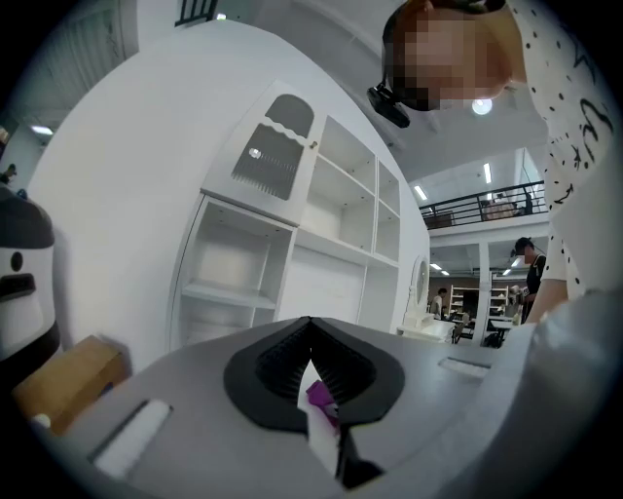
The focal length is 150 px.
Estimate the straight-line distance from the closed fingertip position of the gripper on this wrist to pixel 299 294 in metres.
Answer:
0.641

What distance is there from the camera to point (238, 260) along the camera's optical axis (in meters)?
0.566

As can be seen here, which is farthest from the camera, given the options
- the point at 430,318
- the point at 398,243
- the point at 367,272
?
the point at 430,318

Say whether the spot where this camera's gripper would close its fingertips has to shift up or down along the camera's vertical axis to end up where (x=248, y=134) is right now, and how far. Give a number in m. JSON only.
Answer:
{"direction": "up", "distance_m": 0.405}

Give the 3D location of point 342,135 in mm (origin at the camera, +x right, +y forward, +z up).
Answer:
(173, 693, 614)

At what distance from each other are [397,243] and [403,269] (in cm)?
70.8

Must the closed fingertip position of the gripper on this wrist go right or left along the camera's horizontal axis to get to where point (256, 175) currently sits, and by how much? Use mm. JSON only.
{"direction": "left", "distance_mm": 163}

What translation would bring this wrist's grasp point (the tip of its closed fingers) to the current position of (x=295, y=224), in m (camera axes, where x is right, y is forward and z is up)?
(-0.055, 0.333, 0.121)

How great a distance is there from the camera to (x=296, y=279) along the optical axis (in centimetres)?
71.9

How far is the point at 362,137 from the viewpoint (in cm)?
116.6

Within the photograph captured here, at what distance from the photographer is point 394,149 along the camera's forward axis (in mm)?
3982

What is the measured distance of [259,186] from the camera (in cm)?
38.6

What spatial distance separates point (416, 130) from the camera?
3.121 meters

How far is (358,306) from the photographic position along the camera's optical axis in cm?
94.2

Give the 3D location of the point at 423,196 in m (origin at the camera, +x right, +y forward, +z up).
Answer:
(4.222, 4.548, 1.883)

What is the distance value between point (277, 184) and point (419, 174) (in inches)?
217.88

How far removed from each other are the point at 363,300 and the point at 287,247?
74.7 cm

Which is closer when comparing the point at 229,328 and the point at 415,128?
the point at 229,328

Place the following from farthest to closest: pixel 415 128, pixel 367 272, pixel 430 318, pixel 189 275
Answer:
1. pixel 415 128
2. pixel 430 318
3. pixel 367 272
4. pixel 189 275

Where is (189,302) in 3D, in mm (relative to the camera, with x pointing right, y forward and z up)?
(-462, 446, -213)

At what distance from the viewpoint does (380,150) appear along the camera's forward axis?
1.346m

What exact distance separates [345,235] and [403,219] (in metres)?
1.031

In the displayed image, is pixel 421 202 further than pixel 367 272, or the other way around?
pixel 421 202

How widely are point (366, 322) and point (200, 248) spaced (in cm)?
98.2

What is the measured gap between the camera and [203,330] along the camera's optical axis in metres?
0.461

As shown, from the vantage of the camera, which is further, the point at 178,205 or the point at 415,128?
the point at 415,128

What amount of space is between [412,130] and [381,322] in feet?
17.410
